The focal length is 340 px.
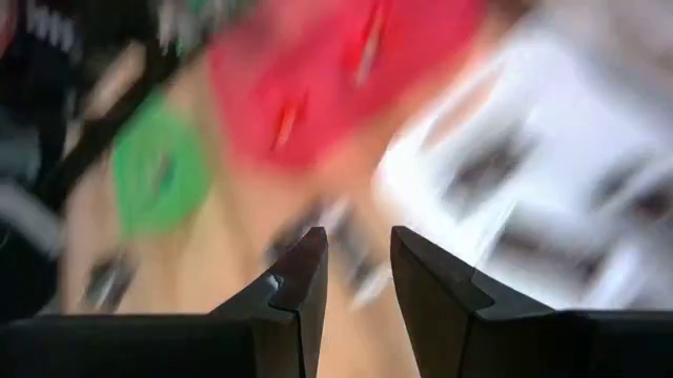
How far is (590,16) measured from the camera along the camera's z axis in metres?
0.24

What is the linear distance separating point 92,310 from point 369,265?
0.44m

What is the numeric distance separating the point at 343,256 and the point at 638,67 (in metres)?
0.25

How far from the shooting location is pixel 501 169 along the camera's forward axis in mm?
244

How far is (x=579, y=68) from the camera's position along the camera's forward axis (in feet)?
0.79

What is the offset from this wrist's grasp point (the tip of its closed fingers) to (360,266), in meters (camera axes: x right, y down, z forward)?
(0.011, 0.049, 0.182)

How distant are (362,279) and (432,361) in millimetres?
213

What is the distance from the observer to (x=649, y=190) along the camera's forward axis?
0.658ft

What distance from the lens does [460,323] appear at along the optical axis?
0.06m

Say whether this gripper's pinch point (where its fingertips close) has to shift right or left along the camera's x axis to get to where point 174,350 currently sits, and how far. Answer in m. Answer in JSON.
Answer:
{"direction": "left", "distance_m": 0.026}

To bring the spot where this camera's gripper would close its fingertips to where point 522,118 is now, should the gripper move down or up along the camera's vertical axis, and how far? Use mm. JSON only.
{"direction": "up", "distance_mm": 67}

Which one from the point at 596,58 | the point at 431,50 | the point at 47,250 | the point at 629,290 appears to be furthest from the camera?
the point at 47,250

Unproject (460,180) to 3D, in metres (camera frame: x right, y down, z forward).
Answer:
(0.095, -0.005, 0.258)

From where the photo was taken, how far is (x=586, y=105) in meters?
0.23

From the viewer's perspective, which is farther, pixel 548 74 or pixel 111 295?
pixel 111 295

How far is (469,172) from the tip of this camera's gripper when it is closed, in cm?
17.5

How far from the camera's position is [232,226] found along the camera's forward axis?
15.38 inches

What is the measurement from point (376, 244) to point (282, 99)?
21.6 centimetres

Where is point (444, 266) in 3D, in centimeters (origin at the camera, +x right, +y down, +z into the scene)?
(2.5, 1.8, 7.8)

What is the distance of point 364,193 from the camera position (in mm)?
314

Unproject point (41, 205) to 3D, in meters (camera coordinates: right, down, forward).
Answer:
(-0.550, 0.036, 0.635)

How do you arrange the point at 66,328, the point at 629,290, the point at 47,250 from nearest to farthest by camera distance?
the point at 66,328 → the point at 629,290 → the point at 47,250

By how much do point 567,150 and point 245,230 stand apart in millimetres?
305

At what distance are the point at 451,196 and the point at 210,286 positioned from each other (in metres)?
0.28

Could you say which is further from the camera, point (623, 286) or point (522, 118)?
point (522, 118)

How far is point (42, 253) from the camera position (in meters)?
0.61

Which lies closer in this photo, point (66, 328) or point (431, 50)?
point (66, 328)
